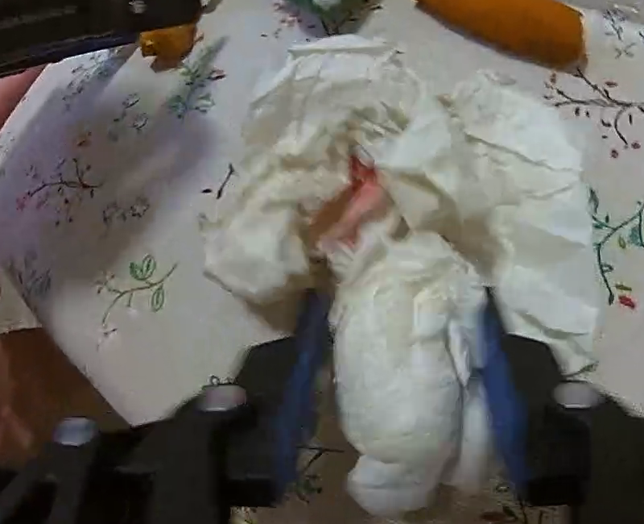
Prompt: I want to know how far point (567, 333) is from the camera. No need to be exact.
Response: 11 cm.

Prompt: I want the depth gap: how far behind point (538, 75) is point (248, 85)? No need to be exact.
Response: 4 cm.

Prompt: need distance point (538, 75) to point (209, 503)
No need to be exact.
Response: 16 cm.

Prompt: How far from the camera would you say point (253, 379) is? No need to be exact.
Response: 9 cm.

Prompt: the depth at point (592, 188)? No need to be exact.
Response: 13 cm.

